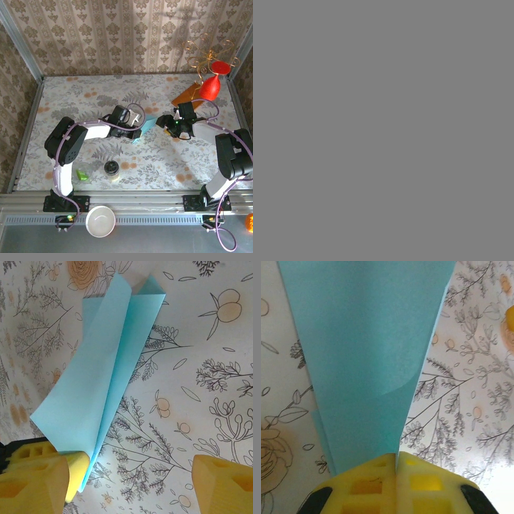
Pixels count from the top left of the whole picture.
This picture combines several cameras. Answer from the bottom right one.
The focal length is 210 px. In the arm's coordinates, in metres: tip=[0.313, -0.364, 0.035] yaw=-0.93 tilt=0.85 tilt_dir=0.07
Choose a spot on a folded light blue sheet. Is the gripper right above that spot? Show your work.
Folded light blue sheet: pixel (370, 356)
Where the gripper would land: (379, 459)
Error right in the image ≈ -0.009 m
Error up in the image ≈ 0.055 m
Image right, in the arm's axes = (cos(yaw), sin(yaw)) = (cos(-0.93), sin(-0.93)) = (0.598, -0.802)
Image up, in the arm's axes = (-sin(yaw), cos(yaw)) = (0.802, 0.598)
Move = error right · image right + error up · image up = -0.009 · (0.598, -0.802) + 0.055 · (0.802, 0.598) = (0.039, 0.040) m
New position = tip + move = (0.313, -0.364) + (0.039, 0.040) = (0.352, -0.324) m
Distance to move = √(0.039² + 0.040²) = 0.056 m
Lined up (within 0.02 m)? 0.056 ≥ 0.02, so no
